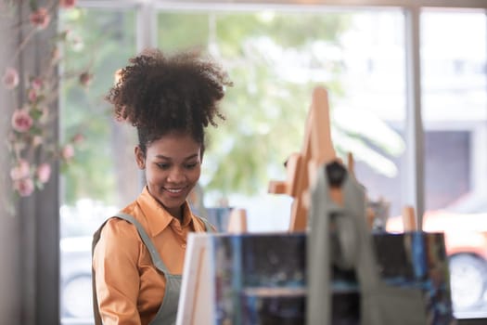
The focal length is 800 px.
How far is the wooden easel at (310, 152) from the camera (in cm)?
173.0
